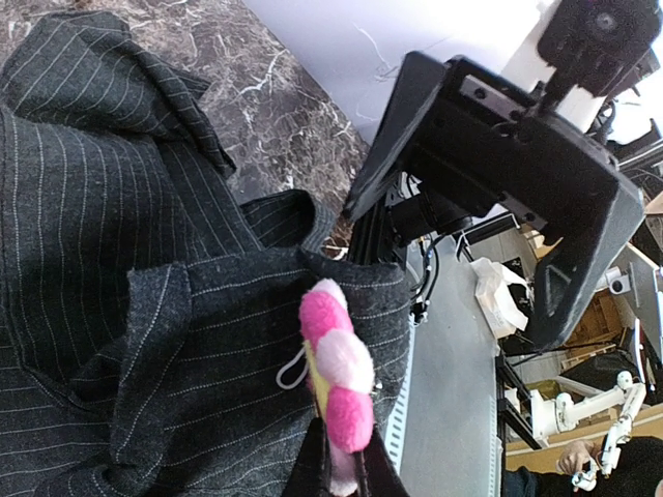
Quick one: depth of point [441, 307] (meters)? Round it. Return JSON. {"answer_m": 0.60}
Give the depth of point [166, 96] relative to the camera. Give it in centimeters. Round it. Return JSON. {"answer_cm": 21}
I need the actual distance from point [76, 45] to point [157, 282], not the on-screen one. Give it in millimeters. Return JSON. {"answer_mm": 159}
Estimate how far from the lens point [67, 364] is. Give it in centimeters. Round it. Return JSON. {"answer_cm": 13}
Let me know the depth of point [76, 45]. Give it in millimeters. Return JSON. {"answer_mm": 141}
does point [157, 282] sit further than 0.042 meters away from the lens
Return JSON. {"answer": true}
